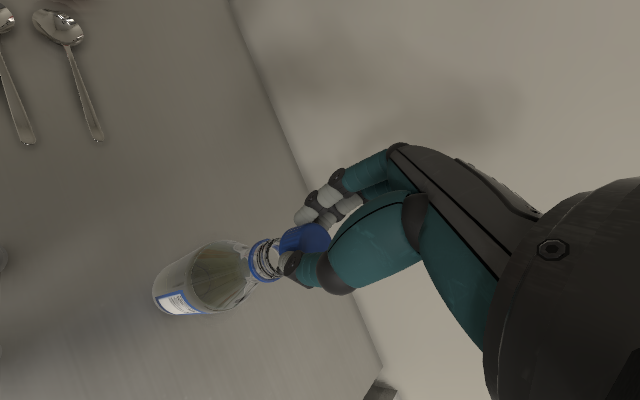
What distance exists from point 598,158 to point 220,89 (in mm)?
554

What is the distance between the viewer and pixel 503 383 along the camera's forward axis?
4.0 cm

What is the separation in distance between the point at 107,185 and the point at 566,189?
547mm

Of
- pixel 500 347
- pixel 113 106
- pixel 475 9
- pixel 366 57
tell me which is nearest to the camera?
pixel 500 347

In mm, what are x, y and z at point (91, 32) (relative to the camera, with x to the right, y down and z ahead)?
(-324, -237, 357)

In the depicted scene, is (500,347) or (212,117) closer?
(500,347)

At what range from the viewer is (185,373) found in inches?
11.90

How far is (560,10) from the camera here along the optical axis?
262 millimetres

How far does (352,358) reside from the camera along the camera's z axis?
1.573 feet

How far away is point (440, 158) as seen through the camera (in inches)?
3.46

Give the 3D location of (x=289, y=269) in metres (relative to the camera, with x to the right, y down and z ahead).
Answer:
(-0.015, 0.033, 0.120)

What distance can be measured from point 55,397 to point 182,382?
0.110m

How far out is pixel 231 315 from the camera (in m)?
0.359

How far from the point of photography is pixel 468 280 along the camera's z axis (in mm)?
55

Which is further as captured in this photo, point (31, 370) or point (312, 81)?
point (312, 81)

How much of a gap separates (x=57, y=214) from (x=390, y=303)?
0.502 m

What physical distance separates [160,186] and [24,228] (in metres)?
0.132

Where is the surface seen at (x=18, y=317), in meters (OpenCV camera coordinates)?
(-0.279, 0.109, 0.233)

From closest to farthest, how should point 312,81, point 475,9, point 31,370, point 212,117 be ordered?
point 31,370 → point 475,9 → point 212,117 → point 312,81

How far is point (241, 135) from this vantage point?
0.475m

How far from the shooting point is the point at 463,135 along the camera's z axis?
1.122 feet

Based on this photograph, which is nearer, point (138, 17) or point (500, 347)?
point (500, 347)

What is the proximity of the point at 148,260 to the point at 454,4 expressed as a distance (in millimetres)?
500
